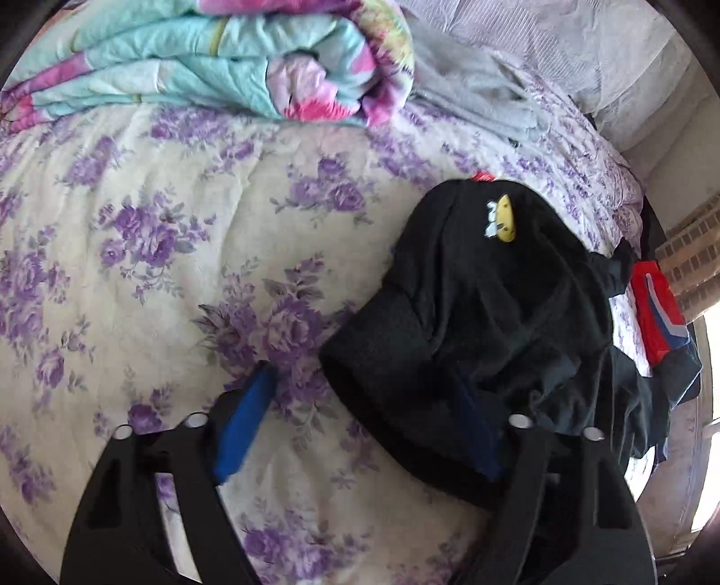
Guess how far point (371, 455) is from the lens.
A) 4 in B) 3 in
A
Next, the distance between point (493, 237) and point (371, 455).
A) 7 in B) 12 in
A
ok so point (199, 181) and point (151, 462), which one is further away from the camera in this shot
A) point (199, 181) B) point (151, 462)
A
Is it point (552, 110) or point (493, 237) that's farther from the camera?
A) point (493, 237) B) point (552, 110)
B
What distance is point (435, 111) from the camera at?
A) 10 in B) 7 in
A
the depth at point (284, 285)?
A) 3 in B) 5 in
B
